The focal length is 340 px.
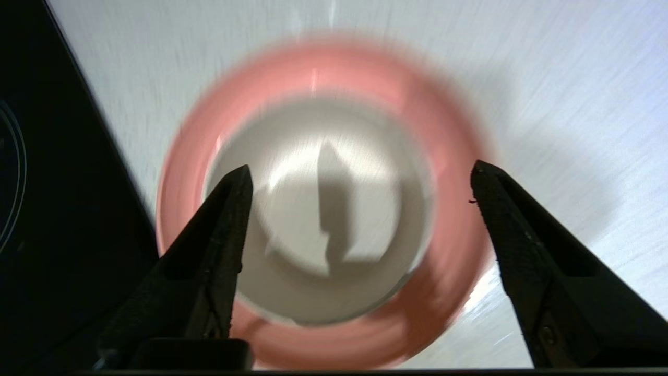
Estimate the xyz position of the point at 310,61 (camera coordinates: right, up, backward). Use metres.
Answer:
(-0.015, 0.080, -0.208)

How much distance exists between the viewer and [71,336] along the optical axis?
0.726 feet

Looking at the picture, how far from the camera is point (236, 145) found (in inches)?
7.16

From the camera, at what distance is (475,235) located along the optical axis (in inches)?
7.23

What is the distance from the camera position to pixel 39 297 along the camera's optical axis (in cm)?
23.2

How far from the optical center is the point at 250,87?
207 mm

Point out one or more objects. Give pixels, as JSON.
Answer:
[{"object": "off-white bowl", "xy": [292, 292]}, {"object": "pale-pink plate", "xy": [449, 156]}, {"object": "black cooktop", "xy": [52, 208]}]

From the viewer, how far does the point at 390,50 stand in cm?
21.8

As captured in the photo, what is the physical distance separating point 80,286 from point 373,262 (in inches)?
7.87

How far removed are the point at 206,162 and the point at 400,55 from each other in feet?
0.453

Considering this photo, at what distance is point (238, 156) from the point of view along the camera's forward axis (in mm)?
186

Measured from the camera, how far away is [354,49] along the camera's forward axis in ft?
0.677

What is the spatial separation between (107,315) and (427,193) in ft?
0.718

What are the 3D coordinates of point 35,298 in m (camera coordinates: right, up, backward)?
(-0.209, -0.075, -0.232)

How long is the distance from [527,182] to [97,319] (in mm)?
286
